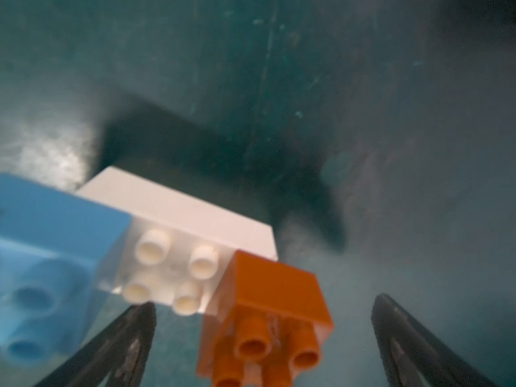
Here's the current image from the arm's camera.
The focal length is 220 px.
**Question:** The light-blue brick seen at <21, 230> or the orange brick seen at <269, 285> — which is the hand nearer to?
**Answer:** orange brick

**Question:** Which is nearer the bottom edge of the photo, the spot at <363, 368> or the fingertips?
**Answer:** the spot at <363, 368>

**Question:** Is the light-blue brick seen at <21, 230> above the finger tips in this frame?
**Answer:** yes

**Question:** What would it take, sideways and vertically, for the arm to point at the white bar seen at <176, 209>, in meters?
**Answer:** left: 0.028; up: 0.047

